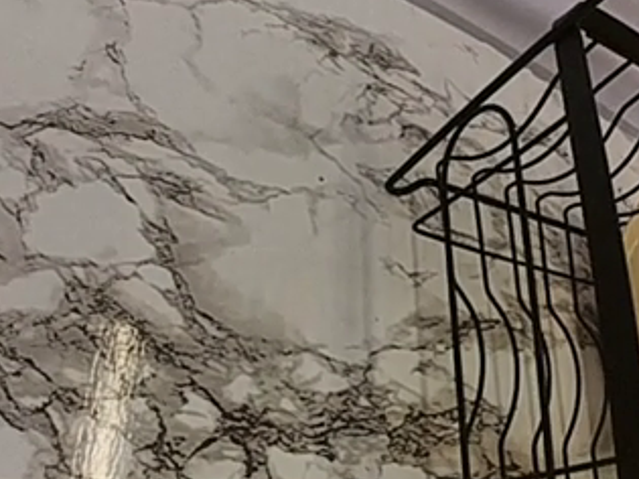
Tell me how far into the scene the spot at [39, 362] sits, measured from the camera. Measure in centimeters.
approximately 25.9 centimeters
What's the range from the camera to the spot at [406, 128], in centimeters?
approximately 41.5 centimeters
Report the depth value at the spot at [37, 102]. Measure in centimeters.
approximately 30.0 centimeters
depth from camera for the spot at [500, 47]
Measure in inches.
approximately 19.9 inches
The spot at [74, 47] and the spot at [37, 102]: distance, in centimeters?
approximately 3.8 centimeters
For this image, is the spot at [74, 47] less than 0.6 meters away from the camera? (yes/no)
yes
